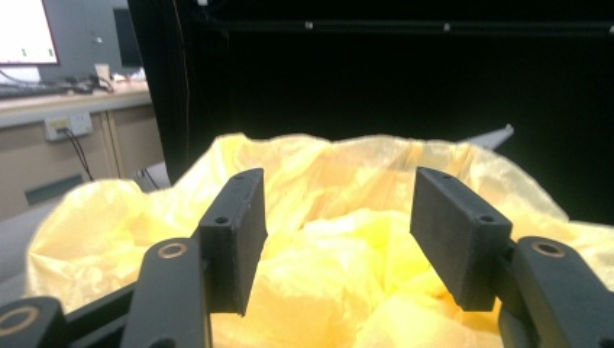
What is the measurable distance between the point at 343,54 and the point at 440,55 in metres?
0.35

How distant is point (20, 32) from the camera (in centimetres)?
134.5

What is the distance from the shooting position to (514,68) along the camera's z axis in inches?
38.91

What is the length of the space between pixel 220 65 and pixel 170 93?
0.26 metres

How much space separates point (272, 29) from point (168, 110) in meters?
0.58

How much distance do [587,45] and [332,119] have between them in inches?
32.73

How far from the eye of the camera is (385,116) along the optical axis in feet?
4.01

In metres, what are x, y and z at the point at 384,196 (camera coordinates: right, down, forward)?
(0.053, 0.016, 0.218)

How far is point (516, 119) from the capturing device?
103.9 centimetres

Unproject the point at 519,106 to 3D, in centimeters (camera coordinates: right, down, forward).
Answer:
(69.2, -22.1, 102.2)

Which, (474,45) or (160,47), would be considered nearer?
(474,45)

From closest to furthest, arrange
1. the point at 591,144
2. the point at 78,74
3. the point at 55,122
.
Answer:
the point at 591,144 < the point at 55,122 < the point at 78,74

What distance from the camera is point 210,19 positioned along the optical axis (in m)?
1.35

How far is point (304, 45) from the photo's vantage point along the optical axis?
124.6 cm

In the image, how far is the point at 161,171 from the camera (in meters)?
1.81

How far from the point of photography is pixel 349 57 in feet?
3.90

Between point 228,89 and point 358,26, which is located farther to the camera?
point 228,89

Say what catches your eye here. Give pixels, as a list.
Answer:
- yellow film [326, 163]
